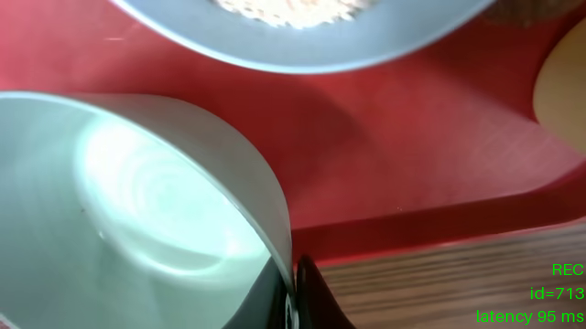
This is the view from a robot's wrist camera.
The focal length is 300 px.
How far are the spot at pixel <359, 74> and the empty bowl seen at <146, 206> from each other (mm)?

109

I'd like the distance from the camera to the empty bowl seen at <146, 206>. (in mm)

135

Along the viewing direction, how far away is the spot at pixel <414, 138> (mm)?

135

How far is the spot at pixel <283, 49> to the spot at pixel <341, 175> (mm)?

63

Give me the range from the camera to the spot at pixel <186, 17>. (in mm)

102

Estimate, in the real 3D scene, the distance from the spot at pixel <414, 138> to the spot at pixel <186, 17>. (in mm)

105

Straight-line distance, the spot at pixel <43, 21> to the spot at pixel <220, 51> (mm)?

61

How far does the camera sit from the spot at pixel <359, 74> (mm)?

119

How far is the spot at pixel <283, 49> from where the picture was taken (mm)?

110

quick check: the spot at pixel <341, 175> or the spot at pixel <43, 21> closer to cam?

spot at pixel <43, 21>

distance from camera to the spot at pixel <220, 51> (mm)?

106

